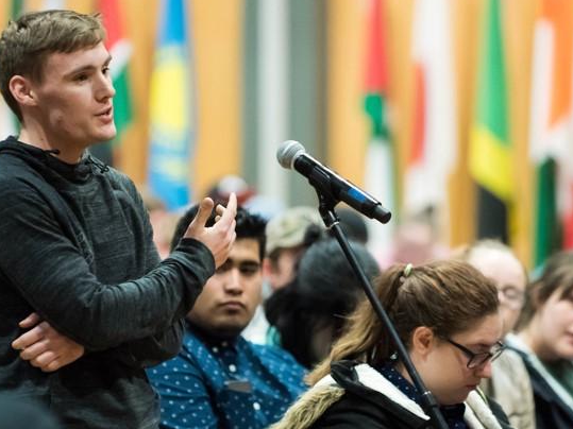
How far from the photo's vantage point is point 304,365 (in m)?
7.82

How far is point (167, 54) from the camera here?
52.3 ft

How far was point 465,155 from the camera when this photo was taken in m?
16.3

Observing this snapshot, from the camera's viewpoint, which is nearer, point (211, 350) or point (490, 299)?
point (490, 299)

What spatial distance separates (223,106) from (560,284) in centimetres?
849

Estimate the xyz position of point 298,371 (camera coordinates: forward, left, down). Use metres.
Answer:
(7.27, -0.03, 0.41)

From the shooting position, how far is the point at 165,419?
652 cm

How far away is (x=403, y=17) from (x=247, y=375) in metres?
9.31

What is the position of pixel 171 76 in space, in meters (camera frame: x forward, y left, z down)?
(15.96, 0.66, -0.80)

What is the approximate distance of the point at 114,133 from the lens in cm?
520

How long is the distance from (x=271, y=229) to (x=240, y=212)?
78.0 inches

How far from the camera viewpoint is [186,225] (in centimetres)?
663

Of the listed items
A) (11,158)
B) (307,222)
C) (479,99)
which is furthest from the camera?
(479,99)

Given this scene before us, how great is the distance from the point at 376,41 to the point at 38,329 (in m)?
10.9

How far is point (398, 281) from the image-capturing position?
5.74 m

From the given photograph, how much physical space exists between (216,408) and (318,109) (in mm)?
9303

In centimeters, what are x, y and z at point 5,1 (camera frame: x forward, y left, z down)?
(1664, 169, -128)

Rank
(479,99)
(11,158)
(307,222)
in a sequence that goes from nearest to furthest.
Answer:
1. (11,158)
2. (307,222)
3. (479,99)

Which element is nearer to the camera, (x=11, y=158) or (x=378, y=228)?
(x=11, y=158)

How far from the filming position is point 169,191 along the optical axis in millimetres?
15630

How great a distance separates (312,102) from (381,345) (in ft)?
33.8

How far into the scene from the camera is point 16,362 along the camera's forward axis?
4.96m

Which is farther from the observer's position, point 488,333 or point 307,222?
point 307,222
